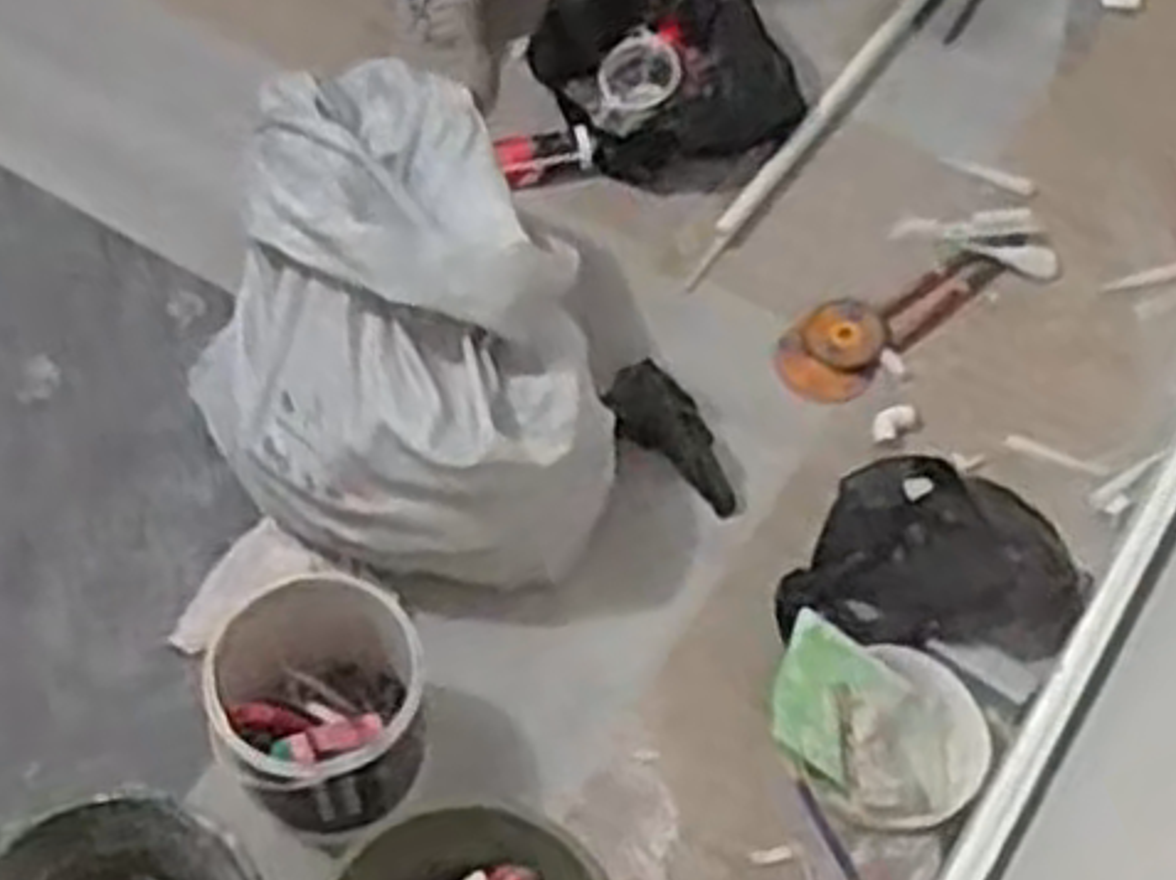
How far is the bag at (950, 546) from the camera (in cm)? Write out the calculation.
Endpoints: (782, 579), (1085, 608)
True size ≈ 28.9 cm
Size in pixels = √((1085 - 782)² + (608 - 579)²) = 304 px
Focal length ≈ 1690 px
Depth = focal length · true size / size in pixels = 1690 · 28.9 / 304 = 160.7 cm
